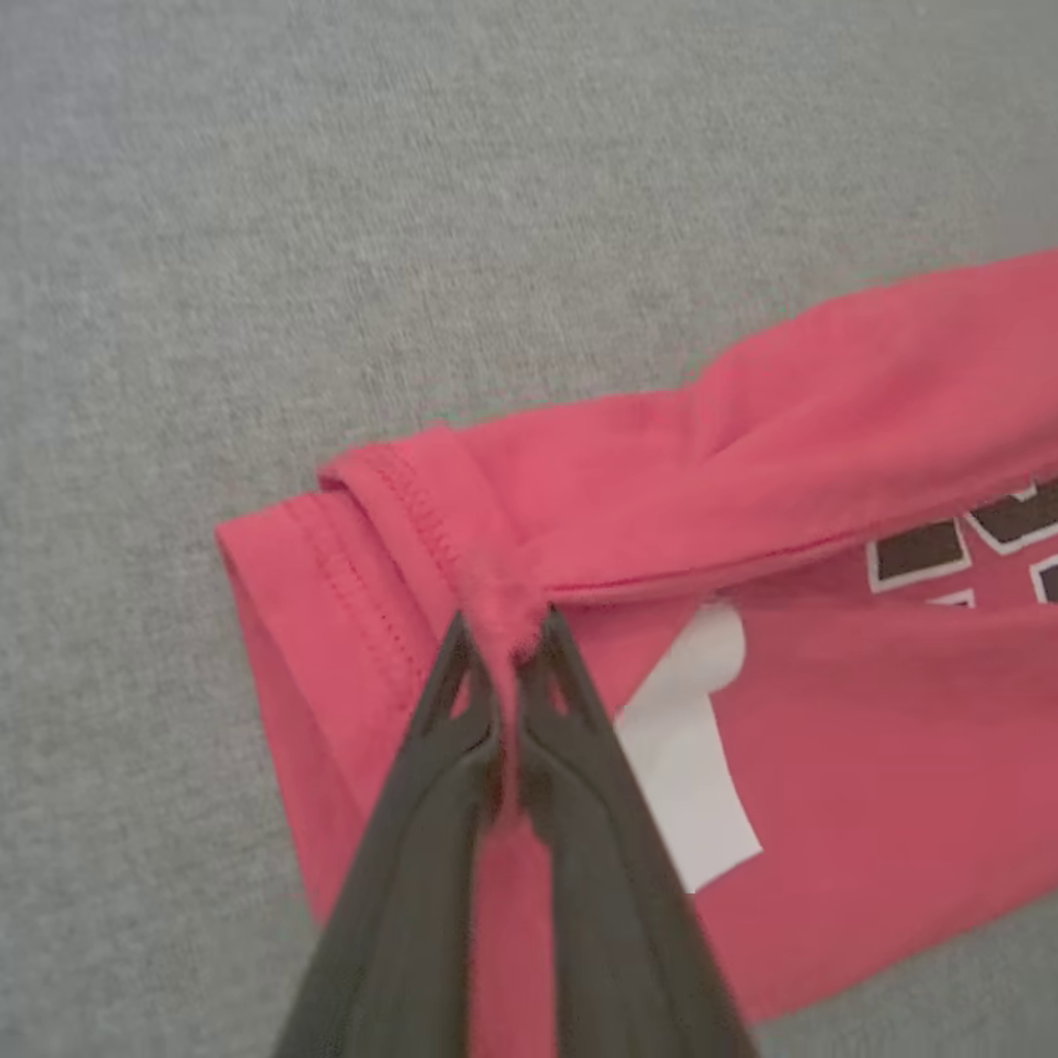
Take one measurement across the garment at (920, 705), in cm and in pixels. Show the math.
Real size ≈ 14.4 cm
Endpoints: (796, 318), (988, 917)
Size in pixels = sqrt((988 - 796)^2 + (917 - 318)^2) = 629 px
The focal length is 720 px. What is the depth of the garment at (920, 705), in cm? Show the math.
Depth = focal length * real size / size in pixels = 720 * 14.4 / 629 = 16.5 cm
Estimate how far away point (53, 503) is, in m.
0.129
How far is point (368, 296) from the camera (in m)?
0.154
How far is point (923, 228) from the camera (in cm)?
20.6
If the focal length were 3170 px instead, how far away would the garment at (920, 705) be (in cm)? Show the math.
Depth = focal length * real size / size in pixels = 3170 * 14.4 / 629 = 72.6 cm
